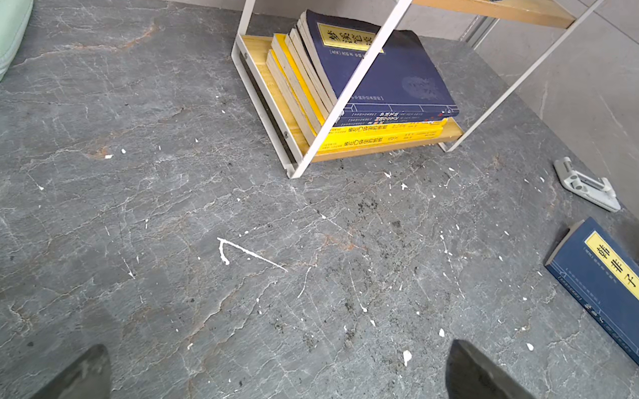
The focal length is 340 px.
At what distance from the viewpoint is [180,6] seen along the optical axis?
0.464 meters

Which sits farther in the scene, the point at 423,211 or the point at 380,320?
the point at 423,211

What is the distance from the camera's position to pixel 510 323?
0.396m

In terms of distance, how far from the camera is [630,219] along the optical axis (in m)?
0.674

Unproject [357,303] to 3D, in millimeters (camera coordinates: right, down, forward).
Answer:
(33, 89, 330)

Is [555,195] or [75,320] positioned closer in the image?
[75,320]

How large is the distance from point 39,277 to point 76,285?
0.025 m

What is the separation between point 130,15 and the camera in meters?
0.408

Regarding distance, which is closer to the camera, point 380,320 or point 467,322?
point 380,320

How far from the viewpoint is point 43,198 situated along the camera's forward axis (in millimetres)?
251

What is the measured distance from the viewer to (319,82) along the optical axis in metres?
0.355

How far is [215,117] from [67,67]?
6.39 inches

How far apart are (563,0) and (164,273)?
937 millimetres

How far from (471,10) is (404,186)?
0.691 feet

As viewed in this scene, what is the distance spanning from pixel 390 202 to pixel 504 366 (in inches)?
7.26

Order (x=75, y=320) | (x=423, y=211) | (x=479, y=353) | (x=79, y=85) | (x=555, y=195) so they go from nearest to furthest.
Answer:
1. (x=479, y=353)
2. (x=75, y=320)
3. (x=79, y=85)
4. (x=423, y=211)
5. (x=555, y=195)

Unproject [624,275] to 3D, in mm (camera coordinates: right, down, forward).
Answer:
(408, 94, 520)

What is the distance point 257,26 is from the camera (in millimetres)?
524

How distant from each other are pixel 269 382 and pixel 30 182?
0.800 ft

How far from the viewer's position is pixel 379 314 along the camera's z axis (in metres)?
0.333

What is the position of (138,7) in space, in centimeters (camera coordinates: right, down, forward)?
(-25.0, -24.8, 42.4)

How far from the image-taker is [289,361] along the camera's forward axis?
0.276m

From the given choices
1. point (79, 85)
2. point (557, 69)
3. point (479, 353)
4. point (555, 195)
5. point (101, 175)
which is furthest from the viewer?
point (557, 69)
